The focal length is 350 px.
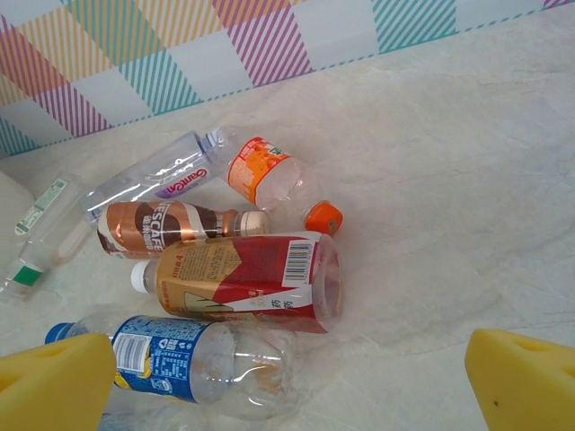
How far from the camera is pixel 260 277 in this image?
24.3 cm

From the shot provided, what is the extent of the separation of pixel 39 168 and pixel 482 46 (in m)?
0.659

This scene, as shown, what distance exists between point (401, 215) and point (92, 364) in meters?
0.265

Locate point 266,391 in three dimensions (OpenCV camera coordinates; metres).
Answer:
(-0.011, 0.110, 0.222)

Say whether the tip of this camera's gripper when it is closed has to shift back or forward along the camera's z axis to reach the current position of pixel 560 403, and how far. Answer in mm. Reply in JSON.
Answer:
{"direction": "back", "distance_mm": 30}

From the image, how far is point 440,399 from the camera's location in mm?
225

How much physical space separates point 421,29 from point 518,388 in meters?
0.441

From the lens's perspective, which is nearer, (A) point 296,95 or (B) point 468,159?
(B) point 468,159

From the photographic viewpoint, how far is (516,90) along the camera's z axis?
1.073 ft

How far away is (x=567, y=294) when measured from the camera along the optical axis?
0.754 feet

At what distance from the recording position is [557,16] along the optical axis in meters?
0.356

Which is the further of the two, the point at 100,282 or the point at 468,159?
the point at 100,282

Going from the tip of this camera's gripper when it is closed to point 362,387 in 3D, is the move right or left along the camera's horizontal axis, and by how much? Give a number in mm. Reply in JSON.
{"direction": "right", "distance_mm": 54}

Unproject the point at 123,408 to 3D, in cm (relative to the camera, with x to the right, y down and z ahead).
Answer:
(-13.7, 16.4, 30.0)

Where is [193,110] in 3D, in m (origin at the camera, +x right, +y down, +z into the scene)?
(-0.128, -0.151, 0.503)

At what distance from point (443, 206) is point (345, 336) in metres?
0.134

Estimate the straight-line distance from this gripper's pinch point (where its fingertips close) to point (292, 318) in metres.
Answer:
0.150

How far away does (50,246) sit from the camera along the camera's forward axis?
0.411 meters

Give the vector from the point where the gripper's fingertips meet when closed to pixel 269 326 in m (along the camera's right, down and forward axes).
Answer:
(-0.011, 0.041, 0.153)

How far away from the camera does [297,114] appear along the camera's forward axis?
419mm

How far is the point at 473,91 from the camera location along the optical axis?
13.54 inches

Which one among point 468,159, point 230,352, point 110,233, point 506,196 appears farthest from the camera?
point 110,233

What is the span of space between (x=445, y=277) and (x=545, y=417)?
210 mm

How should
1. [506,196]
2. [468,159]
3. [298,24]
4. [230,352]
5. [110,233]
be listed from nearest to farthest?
[230,352]
[506,196]
[468,159]
[110,233]
[298,24]

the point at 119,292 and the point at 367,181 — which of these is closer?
the point at 367,181

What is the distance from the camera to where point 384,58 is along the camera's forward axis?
1.363 feet

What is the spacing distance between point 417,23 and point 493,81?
12.4 centimetres
